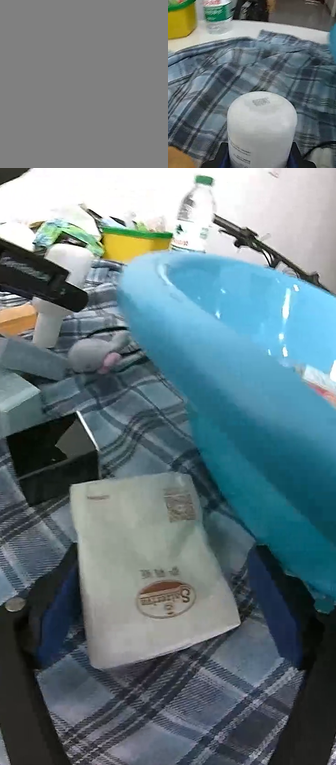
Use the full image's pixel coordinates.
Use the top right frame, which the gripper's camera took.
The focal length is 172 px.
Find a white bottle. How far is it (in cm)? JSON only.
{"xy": [261, 134], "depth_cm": 8.1}
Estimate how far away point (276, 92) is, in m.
0.230
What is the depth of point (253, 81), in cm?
23.7
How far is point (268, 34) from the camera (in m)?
0.357
